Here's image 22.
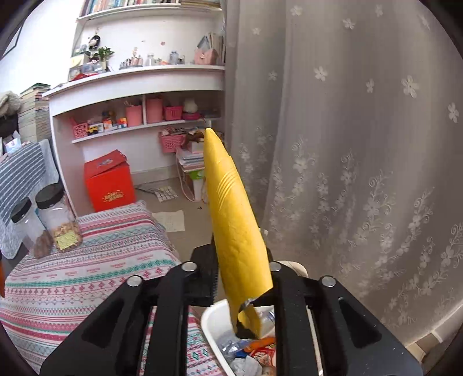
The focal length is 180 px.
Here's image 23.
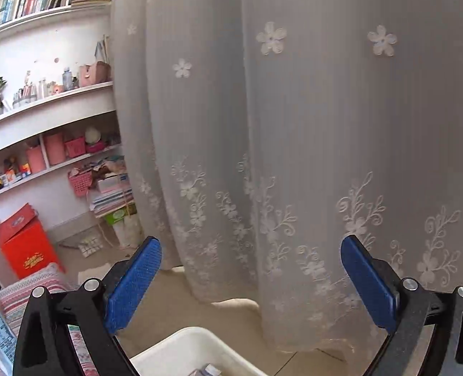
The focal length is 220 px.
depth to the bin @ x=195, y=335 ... 0.323 meters
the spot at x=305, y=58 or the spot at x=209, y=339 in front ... the spot at x=305, y=58
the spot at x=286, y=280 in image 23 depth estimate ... 0.320 meters
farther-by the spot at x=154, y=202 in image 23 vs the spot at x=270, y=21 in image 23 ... 0.498 meters
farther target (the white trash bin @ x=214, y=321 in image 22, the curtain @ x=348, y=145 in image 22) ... the curtain
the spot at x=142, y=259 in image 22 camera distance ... 0.345 meters
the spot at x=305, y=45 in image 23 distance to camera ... 0.186 meters
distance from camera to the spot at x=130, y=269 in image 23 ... 0.082 meters
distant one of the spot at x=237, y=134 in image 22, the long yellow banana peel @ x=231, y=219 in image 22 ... the spot at x=237, y=134 in image 22
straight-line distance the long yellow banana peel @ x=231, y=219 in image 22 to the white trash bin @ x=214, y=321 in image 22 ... 0.306 meters
